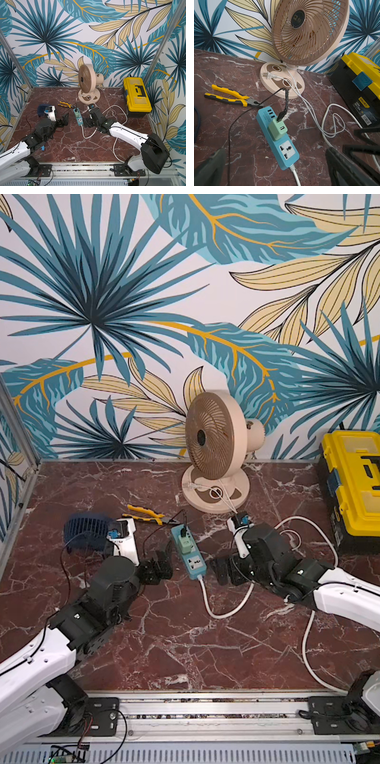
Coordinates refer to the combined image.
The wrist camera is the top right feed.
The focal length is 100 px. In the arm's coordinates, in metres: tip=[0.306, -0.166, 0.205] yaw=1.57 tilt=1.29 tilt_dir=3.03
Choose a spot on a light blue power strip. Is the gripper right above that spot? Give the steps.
Light blue power strip: pixel (284, 164)
Going straight down, the gripper lands at: (242, 183)
Offset right in the picture: about 0.085 m
Offset up in the picture: about 0.034 m
Picture right, in the arm's axes = (cos(yaw), sin(yaw)) = (cos(1.57), sin(1.57)) = (0.001, 1.000)
Picture up, in the arm's axes = (-sin(yaw), cos(yaw)) = (-1.000, 0.001)
Move = offset right * picture right + offset up * picture up = 0.085 * (0.001, 1.000) + 0.034 * (-1.000, 0.001) = (-0.034, 0.085) m
Target = tip + move = (0.306, -0.166) + (-0.034, 0.085) = (0.272, -0.081) m
Length of the move = sqrt((-0.034)^2 + 0.085^2) = 0.092 m
Lined up (within 0.02 m)? 0.092 >= 0.02, so no
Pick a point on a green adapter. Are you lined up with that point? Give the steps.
Green adapter: pixel (277, 129)
Going straight down, the gripper lands at: (242, 183)
Offset right in the picture: about 0.049 m
Offset up in the picture: about 0.087 m
Picture right, in the arm's axes = (cos(yaw), sin(yaw)) = (cos(1.57), sin(1.57)) = (0.001, 1.000)
Picture up, in the arm's axes = (-sin(yaw), cos(yaw)) = (-1.000, 0.001)
Move = offset right * picture right + offset up * picture up = 0.049 * (0.001, 1.000) + 0.087 * (-1.000, 0.001) = (-0.087, 0.049) m
Target = tip + move = (0.306, -0.166) + (-0.087, 0.049) = (0.219, -0.117) m
Length of the move = sqrt((-0.087)^2 + 0.049^2) = 0.100 m
Lined up (within 0.02 m)? 0.100 >= 0.02, so no
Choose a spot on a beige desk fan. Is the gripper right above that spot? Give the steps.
Beige desk fan: pixel (308, 32)
Going straight down, the gripper lands at: (242, 183)
Offset right in the picture: about 0.084 m
Offset up in the picture: about 0.292 m
Picture right, in the arm's axes = (cos(yaw), sin(yaw)) = (cos(1.57), sin(1.57)) = (0.001, 1.000)
Picture up, in the arm's axes = (-sin(yaw), cos(yaw)) = (-1.000, 0.001)
Move = offset right * picture right + offset up * picture up = 0.084 * (0.001, 1.000) + 0.292 * (-1.000, 0.001) = (-0.292, 0.084) m
Target = tip + move = (0.306, -0.166) + (-0.292, 0.084) = (0.014, -0.082) m
Length of the move = sqrt((-0.292)^2 + 0.084^2) = 0.304 m
Lined up (within 0.02 m)? 0.304 >= 0.02, so no
